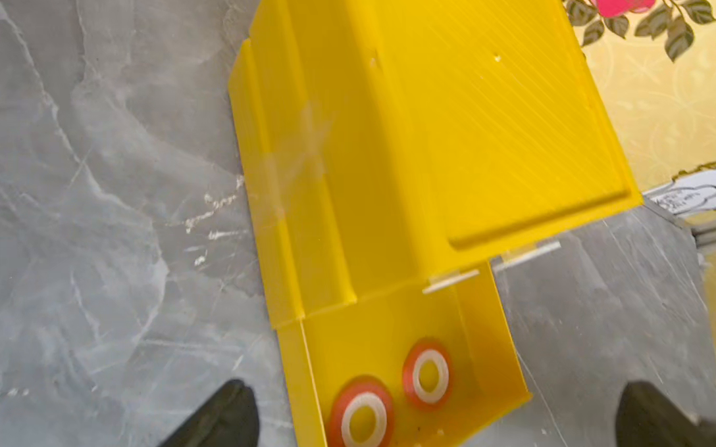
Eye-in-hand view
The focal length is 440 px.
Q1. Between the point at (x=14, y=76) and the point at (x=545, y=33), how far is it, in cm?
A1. roughly 37.1 cm

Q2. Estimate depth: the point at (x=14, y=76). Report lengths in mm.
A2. roughly 344 mm

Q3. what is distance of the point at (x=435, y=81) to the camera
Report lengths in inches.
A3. roughly 8.2 in

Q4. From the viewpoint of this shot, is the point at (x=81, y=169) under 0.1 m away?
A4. no

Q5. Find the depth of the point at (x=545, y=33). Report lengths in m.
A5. roughly 0.264 m

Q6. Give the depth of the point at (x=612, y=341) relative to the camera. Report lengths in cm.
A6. roughly 55.1 cm

